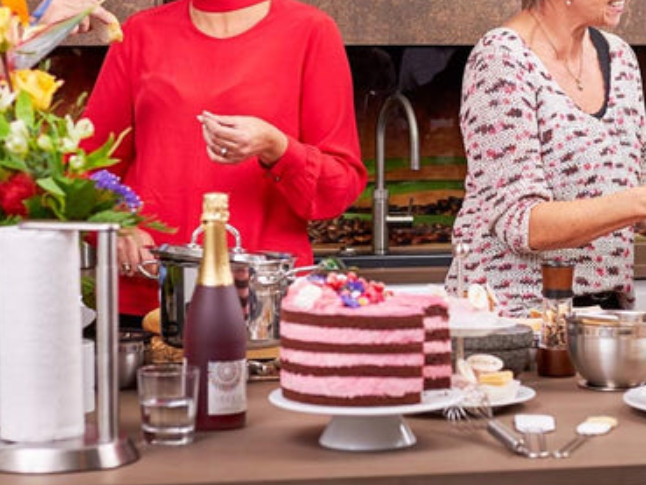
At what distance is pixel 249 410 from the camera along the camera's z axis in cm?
216

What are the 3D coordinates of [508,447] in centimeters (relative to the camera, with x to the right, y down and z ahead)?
(23, 25, 190)

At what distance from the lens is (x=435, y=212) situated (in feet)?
15.1

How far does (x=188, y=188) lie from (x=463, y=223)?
0.53 metres

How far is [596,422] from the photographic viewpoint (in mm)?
1975

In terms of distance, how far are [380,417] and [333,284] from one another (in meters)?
0.17

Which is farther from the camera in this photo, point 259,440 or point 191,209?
point 191,209

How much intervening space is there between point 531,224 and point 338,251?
5.54ft

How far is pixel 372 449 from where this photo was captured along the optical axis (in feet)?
6.22

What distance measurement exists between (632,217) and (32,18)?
103cm

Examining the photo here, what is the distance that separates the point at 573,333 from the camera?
7.43ft

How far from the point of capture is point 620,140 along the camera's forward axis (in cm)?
279

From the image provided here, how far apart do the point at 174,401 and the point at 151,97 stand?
1.14 metres

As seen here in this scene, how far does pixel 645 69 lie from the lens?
477cm

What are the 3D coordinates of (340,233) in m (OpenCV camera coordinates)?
(0.05, -0.03, 4.46)

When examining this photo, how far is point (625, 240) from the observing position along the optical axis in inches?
112

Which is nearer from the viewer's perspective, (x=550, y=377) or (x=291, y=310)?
(x=291, y=310)

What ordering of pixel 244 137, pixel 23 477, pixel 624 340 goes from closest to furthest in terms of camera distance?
pixel 23 477 < pixel 624 340 < pixel 244 137

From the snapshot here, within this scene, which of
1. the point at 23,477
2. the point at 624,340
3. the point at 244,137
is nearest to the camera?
the point at 23,477

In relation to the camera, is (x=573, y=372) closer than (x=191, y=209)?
Yes

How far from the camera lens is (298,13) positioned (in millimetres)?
3010

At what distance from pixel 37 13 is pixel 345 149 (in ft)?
2.79

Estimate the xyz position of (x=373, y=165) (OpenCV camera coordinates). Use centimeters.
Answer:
(15, -23, 464)
